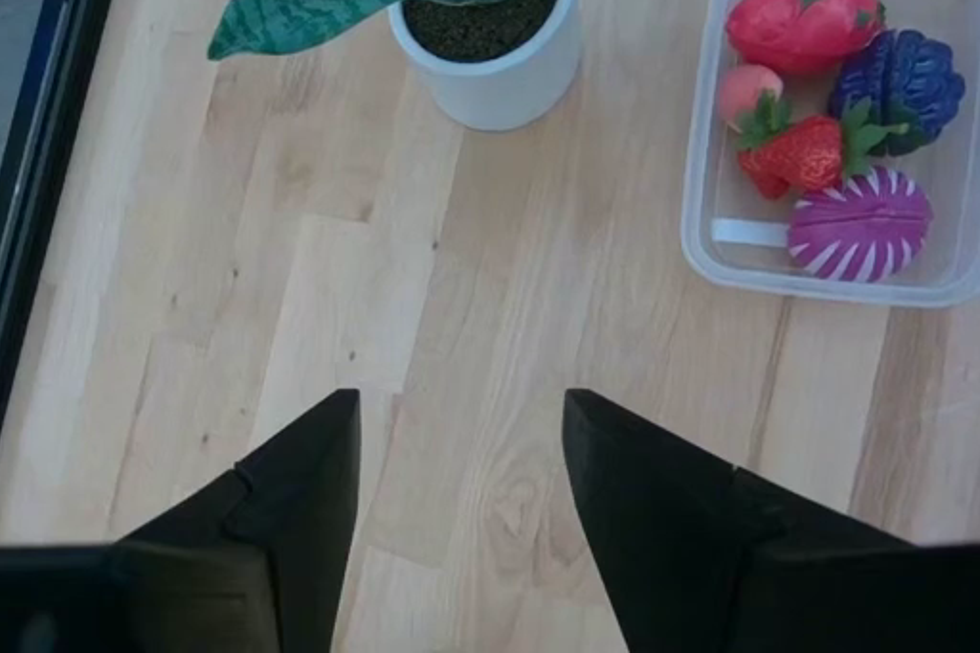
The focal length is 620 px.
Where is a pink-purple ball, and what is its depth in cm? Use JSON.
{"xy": [858, 223], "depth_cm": 27.4}
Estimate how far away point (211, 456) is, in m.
0.409
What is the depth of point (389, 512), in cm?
36.9
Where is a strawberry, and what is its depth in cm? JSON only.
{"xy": [802, 152], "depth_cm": 27.7}
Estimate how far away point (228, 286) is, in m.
0.417
